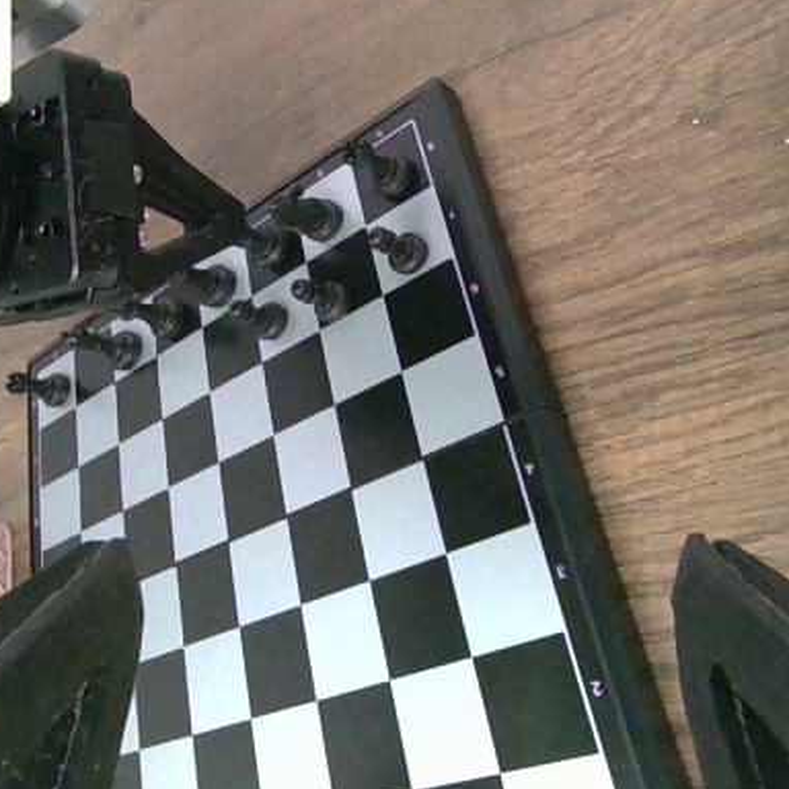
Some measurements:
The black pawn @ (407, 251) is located 20.1 centimetres from the end effector's fingertips.
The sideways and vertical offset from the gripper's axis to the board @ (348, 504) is 1.9 centimetres to the left and 11.3 centimetres down.
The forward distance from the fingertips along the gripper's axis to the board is 15.6 centimetres.
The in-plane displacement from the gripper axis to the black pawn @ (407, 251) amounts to 0.1 centimetres to the right and 3.4 centimetres down.
